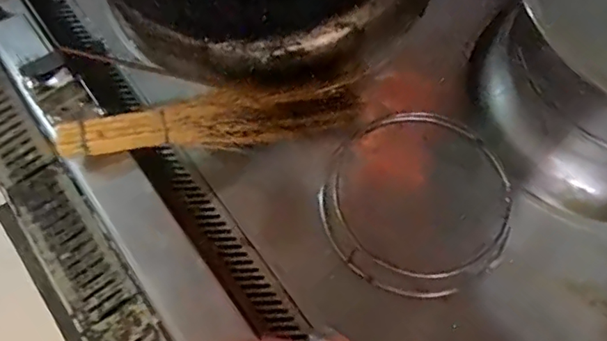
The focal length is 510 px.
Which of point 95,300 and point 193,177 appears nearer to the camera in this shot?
point 193,177

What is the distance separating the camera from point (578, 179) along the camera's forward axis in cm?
61.9

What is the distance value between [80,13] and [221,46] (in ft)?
0.96

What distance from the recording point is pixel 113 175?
2.165 feet

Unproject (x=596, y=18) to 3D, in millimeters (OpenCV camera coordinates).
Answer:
(286, -149, 503)

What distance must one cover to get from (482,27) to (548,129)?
6.04 inches

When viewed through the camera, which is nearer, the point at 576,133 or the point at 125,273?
the point at 576,133

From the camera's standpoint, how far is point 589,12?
0.50 meters

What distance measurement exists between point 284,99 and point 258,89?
3.6 centimetres

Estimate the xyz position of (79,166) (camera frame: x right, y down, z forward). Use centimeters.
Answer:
(-28.4, -0.5, 65.0)

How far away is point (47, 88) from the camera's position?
2.157 ft

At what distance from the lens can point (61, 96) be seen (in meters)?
0.66

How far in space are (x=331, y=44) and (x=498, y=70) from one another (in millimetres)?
217

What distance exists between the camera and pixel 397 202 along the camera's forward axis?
0.69m

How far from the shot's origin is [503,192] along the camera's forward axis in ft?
2.16

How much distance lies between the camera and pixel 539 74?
640mm

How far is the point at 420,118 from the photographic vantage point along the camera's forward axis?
2.273 ft

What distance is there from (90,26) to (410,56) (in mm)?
529

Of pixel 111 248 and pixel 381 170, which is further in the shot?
pixel 111 248

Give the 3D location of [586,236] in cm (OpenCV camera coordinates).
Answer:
(34.1, 8.0, 62.1)

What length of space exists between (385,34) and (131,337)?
1.00 meters
